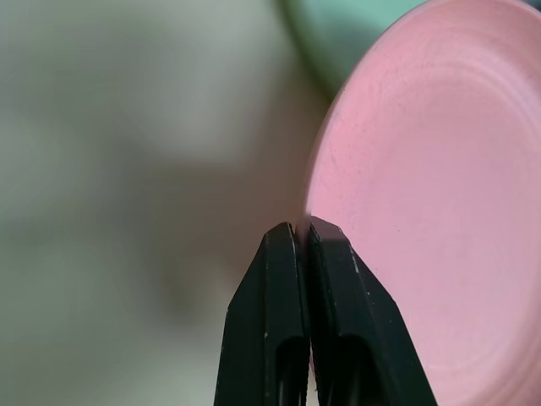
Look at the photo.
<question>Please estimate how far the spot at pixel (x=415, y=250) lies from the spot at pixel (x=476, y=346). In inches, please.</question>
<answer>2 in</answer>
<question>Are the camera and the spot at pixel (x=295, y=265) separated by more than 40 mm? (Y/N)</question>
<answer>Y</answer>
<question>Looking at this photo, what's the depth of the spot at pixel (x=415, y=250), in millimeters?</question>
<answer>133 mm</answer>
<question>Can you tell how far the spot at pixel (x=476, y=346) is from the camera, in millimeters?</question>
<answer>149 mm</answer>
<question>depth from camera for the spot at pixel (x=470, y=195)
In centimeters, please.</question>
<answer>15 cm</answer>
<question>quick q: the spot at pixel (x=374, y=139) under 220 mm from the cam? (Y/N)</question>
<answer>Y</answer>
